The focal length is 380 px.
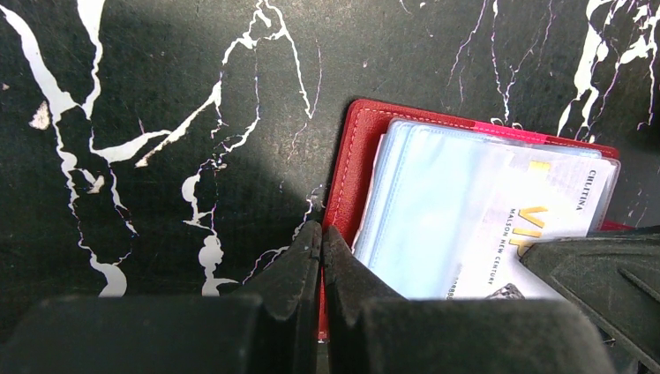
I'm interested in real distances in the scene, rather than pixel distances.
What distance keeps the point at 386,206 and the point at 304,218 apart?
0.032m

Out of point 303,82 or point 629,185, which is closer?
point 303,82

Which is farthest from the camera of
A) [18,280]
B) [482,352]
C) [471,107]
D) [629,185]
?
[629,185]

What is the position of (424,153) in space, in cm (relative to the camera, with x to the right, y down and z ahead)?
(3.7, -1.3, 14.8)

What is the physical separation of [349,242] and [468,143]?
0.062 m

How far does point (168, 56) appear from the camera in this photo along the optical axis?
11.1 cm

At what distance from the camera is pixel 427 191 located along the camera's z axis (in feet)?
0.505

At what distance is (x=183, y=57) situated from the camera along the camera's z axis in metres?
0.112

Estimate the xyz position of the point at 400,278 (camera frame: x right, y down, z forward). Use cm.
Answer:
(3.0, 3.9, 16.4)

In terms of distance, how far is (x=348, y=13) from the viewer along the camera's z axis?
126 mm

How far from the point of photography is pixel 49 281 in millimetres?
120

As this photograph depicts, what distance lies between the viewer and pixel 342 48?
12.9cm

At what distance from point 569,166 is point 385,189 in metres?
0.080

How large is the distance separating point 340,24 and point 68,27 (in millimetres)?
78

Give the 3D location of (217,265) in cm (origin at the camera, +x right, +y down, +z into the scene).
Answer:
(-4.2, 2.9, 14.1)

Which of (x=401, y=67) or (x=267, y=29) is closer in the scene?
(x=267, y=29)

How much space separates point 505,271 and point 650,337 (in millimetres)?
60

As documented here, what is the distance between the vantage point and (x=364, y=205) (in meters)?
0.151

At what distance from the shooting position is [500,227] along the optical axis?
0.544 ft

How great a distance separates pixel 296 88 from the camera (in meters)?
0.128

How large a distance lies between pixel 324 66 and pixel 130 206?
0.258 feet

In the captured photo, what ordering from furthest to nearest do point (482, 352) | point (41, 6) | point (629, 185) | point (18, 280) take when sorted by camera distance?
point (629, 185), point (18, 280), point (41, 6), point (482, 352)
